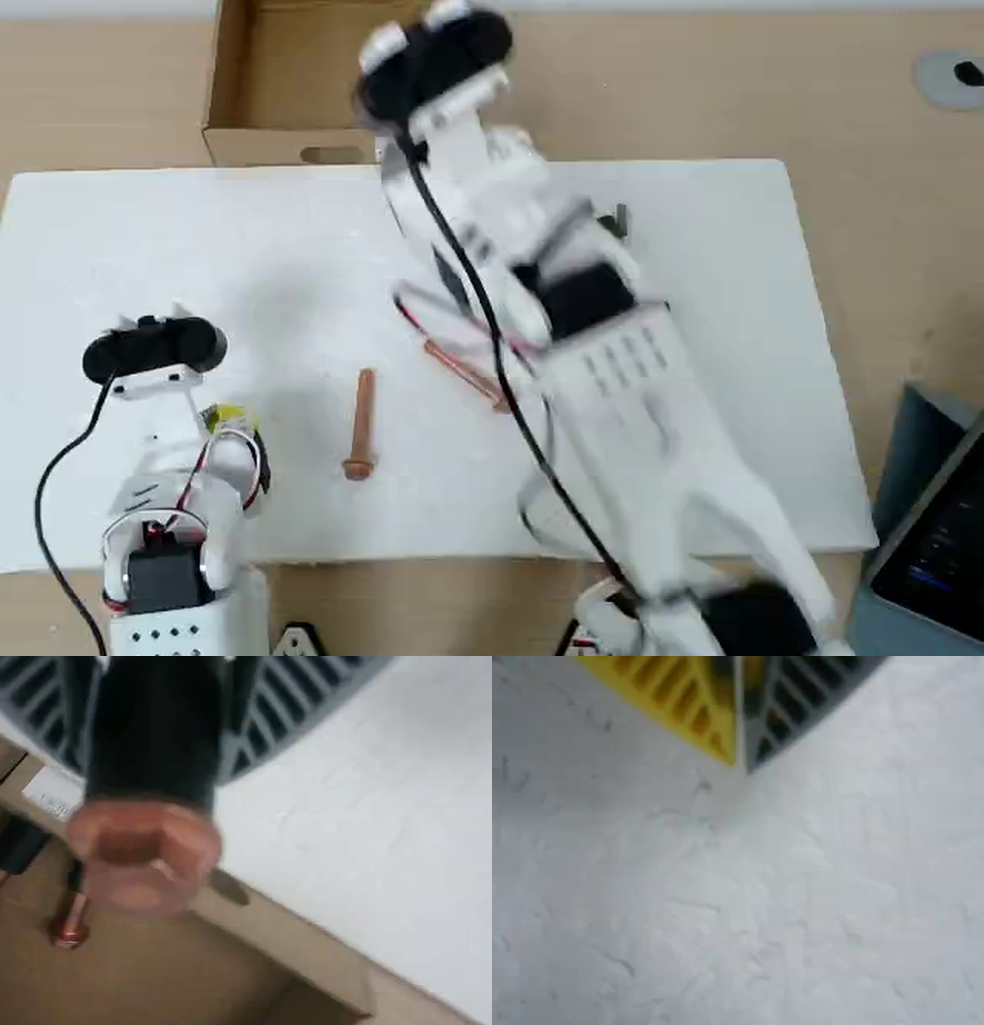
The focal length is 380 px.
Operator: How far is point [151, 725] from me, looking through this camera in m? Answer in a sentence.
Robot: From the viewpoint of this photo, point [151, 725] is 0.052 meters away.
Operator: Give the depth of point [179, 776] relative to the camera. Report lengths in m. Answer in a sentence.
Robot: Point [179, 776] is at a depth of 0.051 meters.
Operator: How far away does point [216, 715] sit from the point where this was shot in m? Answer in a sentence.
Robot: The camera is separated from point [216, 715] by 0.058 meters.
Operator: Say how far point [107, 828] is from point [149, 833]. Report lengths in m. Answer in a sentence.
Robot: As the crow flies, point [107, 828] to point [149, 833] is 0.005 meters.
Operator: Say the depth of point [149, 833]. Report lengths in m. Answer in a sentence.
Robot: From where the picture was taken, point [149, 833] is about 0.049 meters away.
